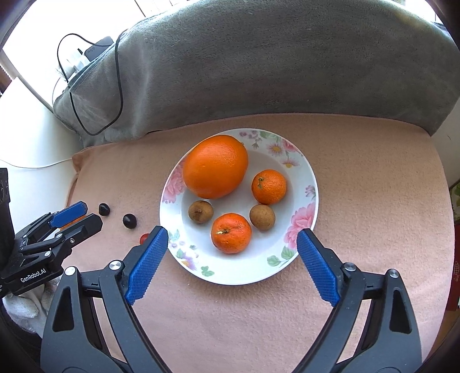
Q: Say the depth of the floral white plate. Report lengths in mm. Number only.
A: 159
Q: Say the depth of the small round tan fruit near (x=261, y=214). Report lengths in mm. Number only.
A: 171
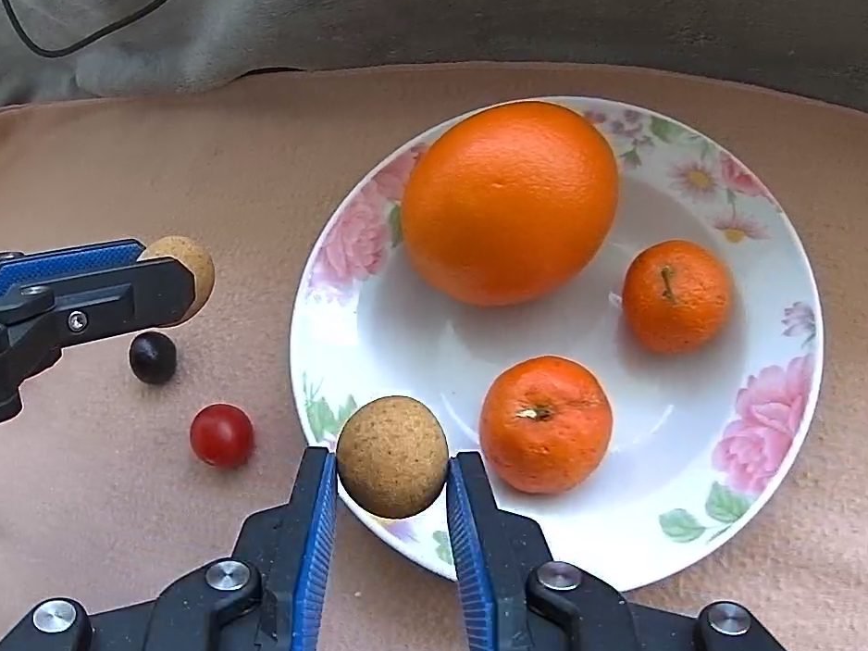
Q: Say the depth of the floral white plate. Report lengths in mm. Number only.
A: 156
Q: Say the depth of the large orange near (x=512, y=199). Report lengths in mm. Number only.
A: 160
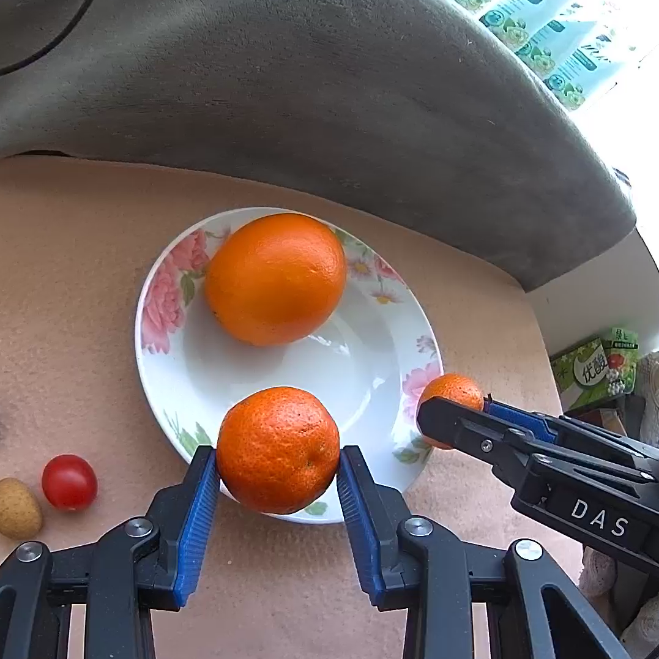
Q: Say the depth of the peach cloth. Report lengths in mm. Number only.
A: 166
Q: Say the depth of the cherry tomato near (x=70, y=483). Report lengths in mm. Number only.
A: 131
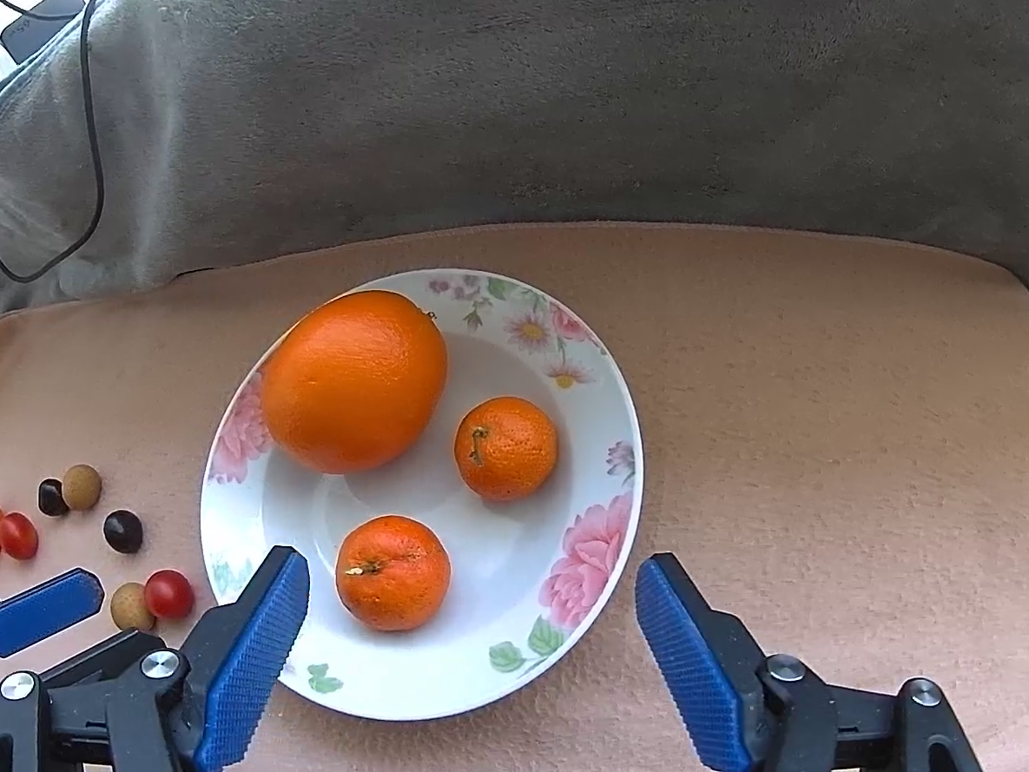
Q: Say the depth of the small round tan fruit near (x=128, y=600). Report lengths in mm. Number only.
A: 218
Q: Say the depth of the flowered white plate. Report lengths in mm. Number only.
A: 182
